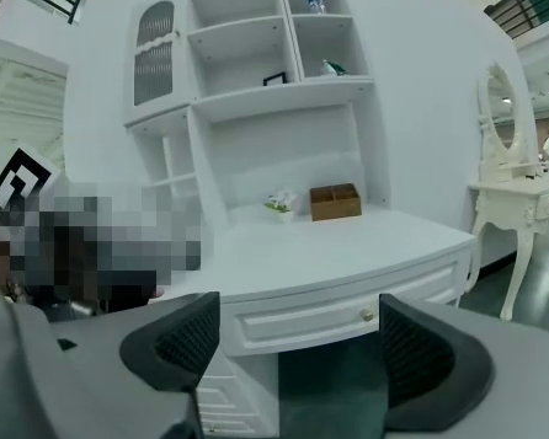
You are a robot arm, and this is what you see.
the depth at the point at [337, 205]?
a) 66.8 cm
b) 143.7 cm
a
Out of the point at [190, 300] and the point at [250, 245], which one is the farther away?
a) the point at [250, 245]
b) the point at [190, 300]
a
I'm trying to tell which is farther from the camera, the point at [244, 359] or the point at [427, 58].
a) the point at [244, 359]
b) the point at [427, 58]
b
From this vantage point, how far off is the point at [332, 160]?
a) 642.6 cm
b) 167.1 cm
c) 327.7 cm
d) 85.2 cm
d
How far into the scene is the point at [128, 135], counting from the camera?
a) 58.5 cm
b) 36.8 cm
c) 147.3 cm
d) 92.8 cm
a
How far does the point at [244, 359] sit from the point at [250, 245]?
a) 32.1 cm
b) 53.9 cm
a
Between the point at [332, 160] and the point at [427, 58], how far is it?
a) 42.6 cm
b) 22.4 cm
c) 80.9 cm
d) 153.7 cm
c
